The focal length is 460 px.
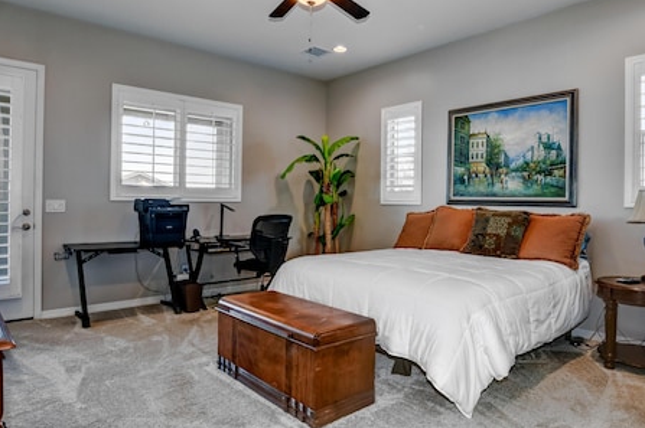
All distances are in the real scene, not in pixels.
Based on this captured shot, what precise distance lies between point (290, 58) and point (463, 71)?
2172 mm

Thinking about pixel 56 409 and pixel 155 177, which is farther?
pixel 155 177

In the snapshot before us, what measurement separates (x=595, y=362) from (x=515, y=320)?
3.85 feet

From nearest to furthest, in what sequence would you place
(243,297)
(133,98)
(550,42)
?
(243,297) → (550,42) → (133,98)

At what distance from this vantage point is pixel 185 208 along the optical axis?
4.79 meters

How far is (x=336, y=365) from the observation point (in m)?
2.53

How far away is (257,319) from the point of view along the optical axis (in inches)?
112

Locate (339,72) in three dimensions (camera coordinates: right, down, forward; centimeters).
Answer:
(25, -202, 644)

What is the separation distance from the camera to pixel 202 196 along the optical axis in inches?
221

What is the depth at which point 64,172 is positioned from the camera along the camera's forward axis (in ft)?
15.3

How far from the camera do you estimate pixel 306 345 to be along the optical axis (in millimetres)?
2474

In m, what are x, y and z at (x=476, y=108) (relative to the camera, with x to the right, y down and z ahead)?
(1.67, -1.14, 4.87)

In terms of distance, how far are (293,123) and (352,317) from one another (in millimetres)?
4258

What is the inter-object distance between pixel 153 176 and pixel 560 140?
4252 millimetres

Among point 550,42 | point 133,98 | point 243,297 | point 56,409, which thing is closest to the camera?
point 56,409

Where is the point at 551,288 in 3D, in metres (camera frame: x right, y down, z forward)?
(1.61, 0.52, 3.21)

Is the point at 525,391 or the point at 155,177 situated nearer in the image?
the point at 525,391

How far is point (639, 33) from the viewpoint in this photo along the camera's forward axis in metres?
3.67

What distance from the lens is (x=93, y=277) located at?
4.90m

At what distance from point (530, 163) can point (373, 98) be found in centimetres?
243

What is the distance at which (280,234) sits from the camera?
16.2 feet

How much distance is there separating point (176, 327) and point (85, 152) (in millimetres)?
2067

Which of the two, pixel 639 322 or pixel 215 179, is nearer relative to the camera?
pixel 639 322
